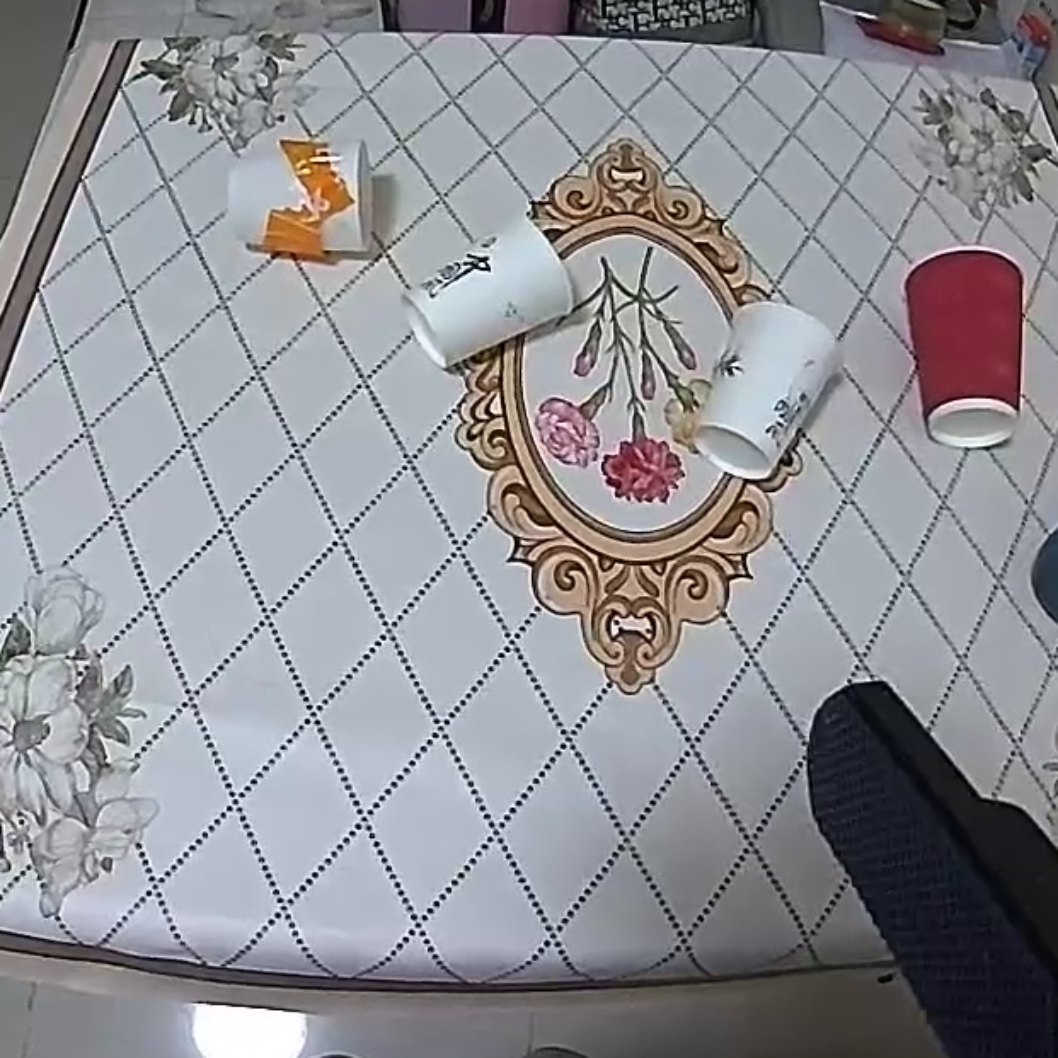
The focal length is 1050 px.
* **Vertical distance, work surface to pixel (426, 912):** 0.000 m
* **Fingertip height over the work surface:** 0.435 m
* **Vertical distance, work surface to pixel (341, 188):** 0.070 m
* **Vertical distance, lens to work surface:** 0.563 m
